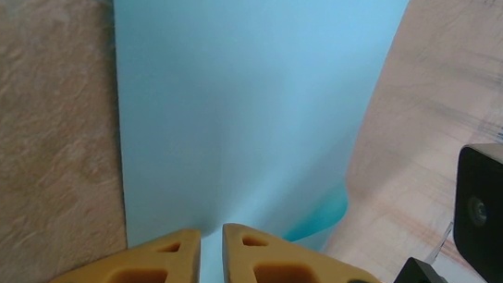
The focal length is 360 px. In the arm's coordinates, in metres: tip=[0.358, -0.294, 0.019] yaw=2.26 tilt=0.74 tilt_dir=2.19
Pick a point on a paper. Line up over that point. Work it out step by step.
Paper: at (254, 39)
Where the gripper would land: (203, 236)
Gap right in the image ≈ 0.011 m
Gap up in the image ≈ 0.053 m
Image right, in the arm's axes = (cos(yaw), sin(yaw)) = (cos(2.26), sin(2.26)) = (-0.636, 0.772)
Image up, in the arm's axes = (-sin(yaw), cos(yaw)) = (-0.772, -0.636)
Move = gap right × image right + gap up × image up = 0.011 × (-0.636, 0.772) + 0.053 × (-0.772, -0.636) = (-0.048, -0.025) m
Goal = tip + move = (0.358, -0.294) + (-0.048, -0.025) = (0.310, -0.319) m
Distance to move = √((-0.048)² + (-0.025)²) = 0.054 m
Already lined up (within 0.02 m)? 0.054 ≥ 0.02, so no
